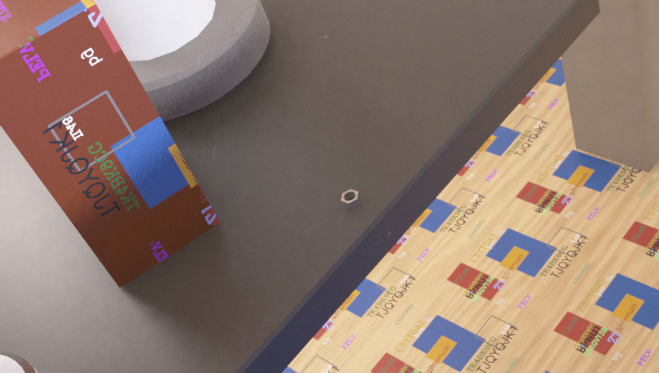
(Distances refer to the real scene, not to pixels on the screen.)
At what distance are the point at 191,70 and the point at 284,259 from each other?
0.538 ft

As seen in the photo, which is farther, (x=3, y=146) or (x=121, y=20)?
(x=3, y=146)

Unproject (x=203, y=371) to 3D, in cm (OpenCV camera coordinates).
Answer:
(-6.4, 9.5, 48.0)

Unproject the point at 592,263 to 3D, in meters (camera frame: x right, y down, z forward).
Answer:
(0.374, 0.110, 1.333)

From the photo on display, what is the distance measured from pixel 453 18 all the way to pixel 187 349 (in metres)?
0.284

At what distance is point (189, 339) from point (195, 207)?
3.12 inches

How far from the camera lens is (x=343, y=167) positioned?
555 millimetres

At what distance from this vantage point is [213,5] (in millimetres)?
652

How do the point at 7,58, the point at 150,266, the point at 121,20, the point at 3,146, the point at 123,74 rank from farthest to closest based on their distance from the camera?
the point at 3,146, the point at 121,20, the point at 150,266, the point at 123,74, the point at 7,58

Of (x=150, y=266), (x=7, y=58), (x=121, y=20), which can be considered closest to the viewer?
(x=7, y=58)

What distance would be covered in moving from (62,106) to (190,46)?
17.9 centimetres

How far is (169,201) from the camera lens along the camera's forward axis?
1.725 ft

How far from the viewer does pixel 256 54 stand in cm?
64.5

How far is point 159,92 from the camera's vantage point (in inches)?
24.24

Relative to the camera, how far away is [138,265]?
53.8cm

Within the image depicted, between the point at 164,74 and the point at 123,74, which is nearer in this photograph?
the point at 123,74

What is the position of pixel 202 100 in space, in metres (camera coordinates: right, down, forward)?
(-0.085, -0.057, 0.627)

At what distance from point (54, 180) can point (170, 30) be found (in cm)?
17.6

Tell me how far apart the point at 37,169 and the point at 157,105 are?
6.28 inches

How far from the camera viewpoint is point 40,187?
62.9 centimetres

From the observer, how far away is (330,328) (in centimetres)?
139.2

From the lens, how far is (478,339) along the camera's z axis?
1.301 meters
